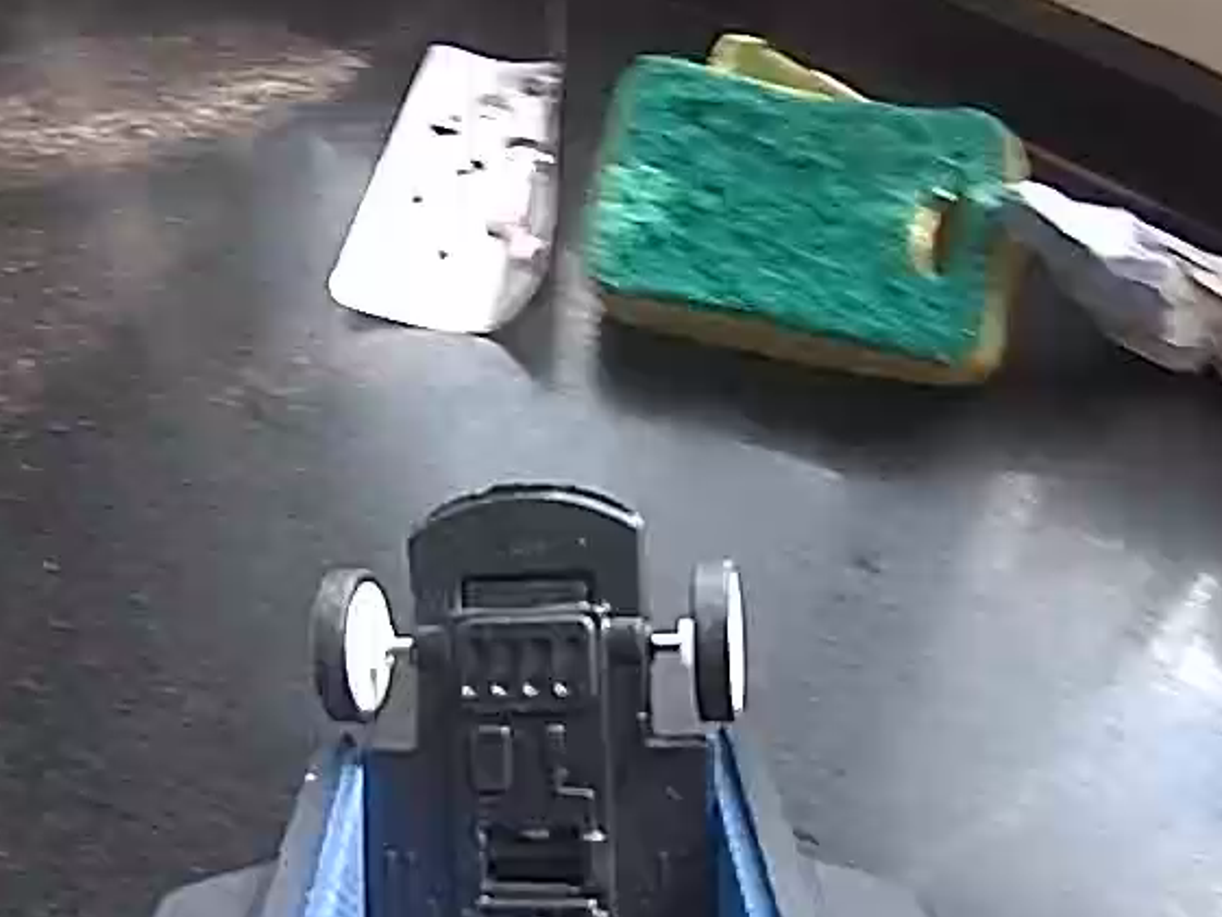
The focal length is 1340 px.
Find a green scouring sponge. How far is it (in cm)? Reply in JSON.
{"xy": [791, 216], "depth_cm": 30.7}
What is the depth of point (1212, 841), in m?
0.249
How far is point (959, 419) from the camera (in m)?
0.315
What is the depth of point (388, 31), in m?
0.416
